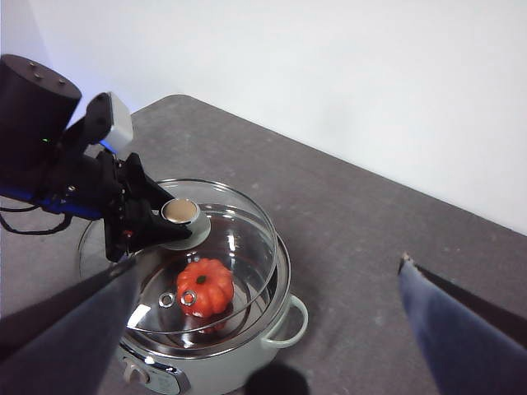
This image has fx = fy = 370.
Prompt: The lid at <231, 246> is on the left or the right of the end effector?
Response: For alignment with the lid at <231, 246>, the direction of travel is left.

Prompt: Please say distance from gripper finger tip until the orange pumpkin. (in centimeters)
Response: The orange pumpkin lies roughly 37.9 centimeters from the fingertips.

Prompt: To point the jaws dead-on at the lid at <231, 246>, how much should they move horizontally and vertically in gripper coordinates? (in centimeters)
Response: To line the gripper up with the lid at <231, 246> in its own frame, it should move 5.7 centimeters left and 20.2 centimeters down.

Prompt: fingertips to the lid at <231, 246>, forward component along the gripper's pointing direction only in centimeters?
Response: The approach-axis offset between the TCP and the lid at <231, 246> is 38.1 centimeters.

